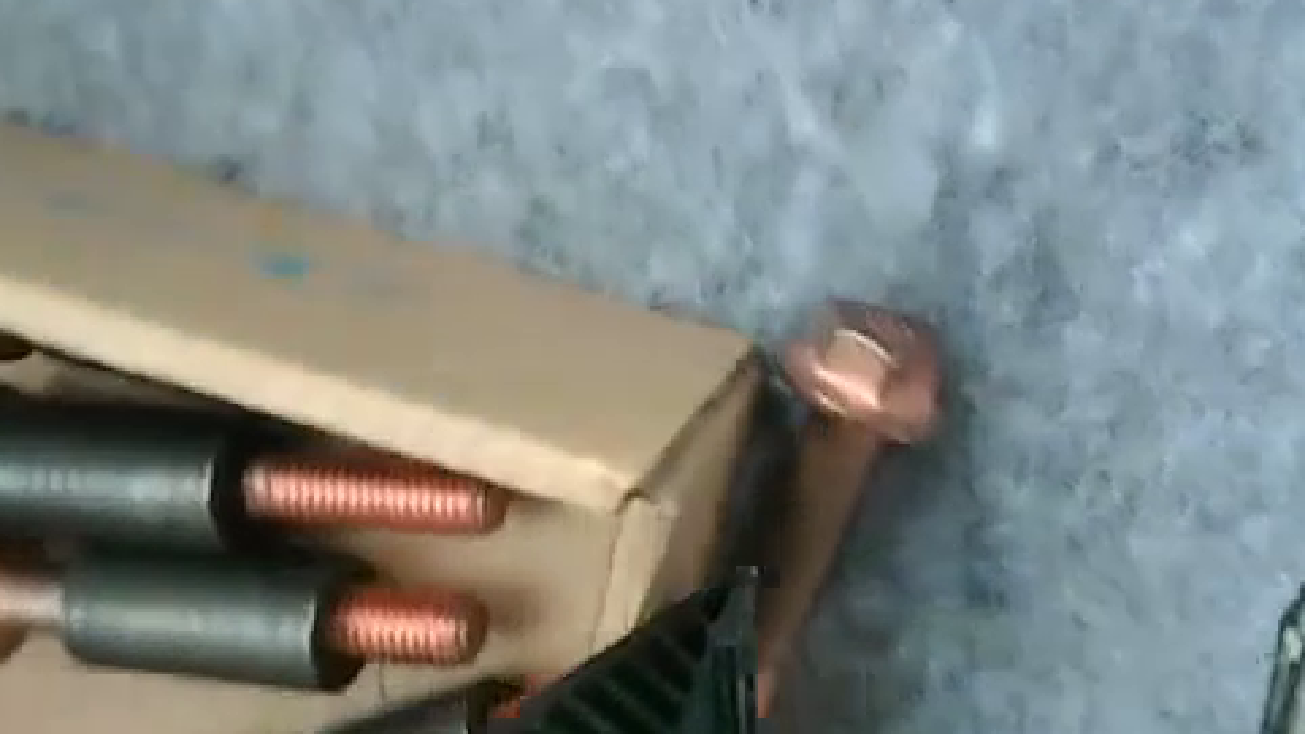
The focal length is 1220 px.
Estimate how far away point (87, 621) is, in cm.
15.3
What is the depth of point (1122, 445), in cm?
14.7
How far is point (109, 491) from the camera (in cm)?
14.8
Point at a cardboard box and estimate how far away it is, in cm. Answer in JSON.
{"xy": [602, 407], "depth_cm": 11.4}
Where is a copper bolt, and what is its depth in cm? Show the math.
Position in the image: (380, 494)
Edges: (242, 487), (507, 499)
Span in pixels = √((507 − 242)² + (499 − 487)²) = 265 px
Actual span ≈ 3.2 cm
Depth = focal length × actual span / span in pixels = 1220 × 3.2 / 265 = 14.7 cm
